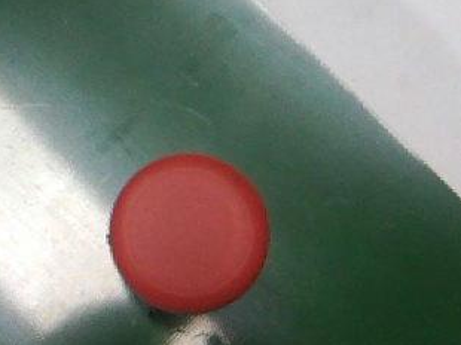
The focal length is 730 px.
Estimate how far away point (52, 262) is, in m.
0.244
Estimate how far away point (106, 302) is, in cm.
24.3
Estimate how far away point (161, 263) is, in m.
0.147
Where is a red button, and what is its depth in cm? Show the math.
Location: (189, 219)
Endpoints: (189, 153), (189, 313)
Apparent span = 313 − 153 = 160 px
True span ≈ 3.2 cm
Distance = focal length × true span / apparent span = 730 × 3.2 / 160 = 14.6 cm
